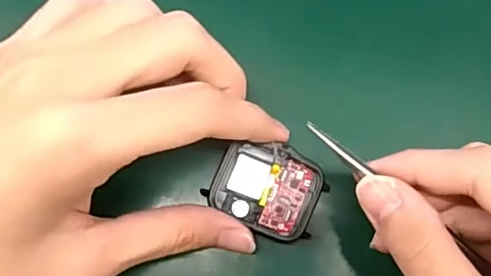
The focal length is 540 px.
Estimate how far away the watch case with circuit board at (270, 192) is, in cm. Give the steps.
Edges: (221, 160), (313, 213)
True span ≈ 4.5 cm
Span in pixels = √((313 − 221)² + (213 − 160)²) = 106 px
Depth = focal length × true span / span in pixels = 540 × 4.5 / 106 = 22.9 cm
